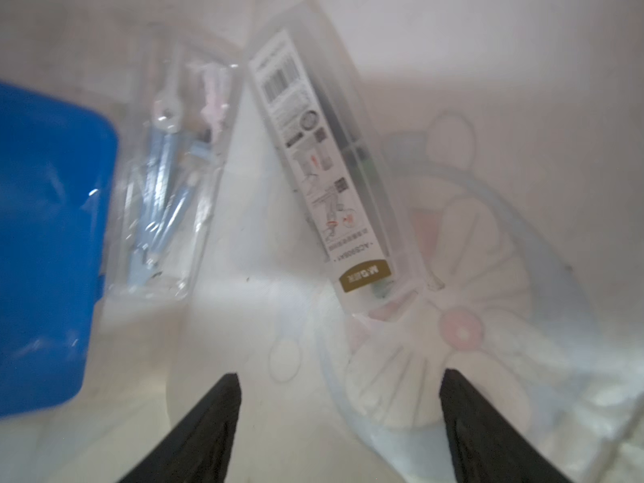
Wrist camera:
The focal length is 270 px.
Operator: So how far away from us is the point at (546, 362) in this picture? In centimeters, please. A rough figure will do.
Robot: 12
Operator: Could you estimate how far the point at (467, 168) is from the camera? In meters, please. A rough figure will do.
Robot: 0.12
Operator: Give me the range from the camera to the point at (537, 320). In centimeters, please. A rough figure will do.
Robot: 12
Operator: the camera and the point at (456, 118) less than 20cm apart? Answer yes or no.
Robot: Yes
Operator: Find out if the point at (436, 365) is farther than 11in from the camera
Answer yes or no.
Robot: No
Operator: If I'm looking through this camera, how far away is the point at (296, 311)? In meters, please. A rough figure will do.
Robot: 0.17
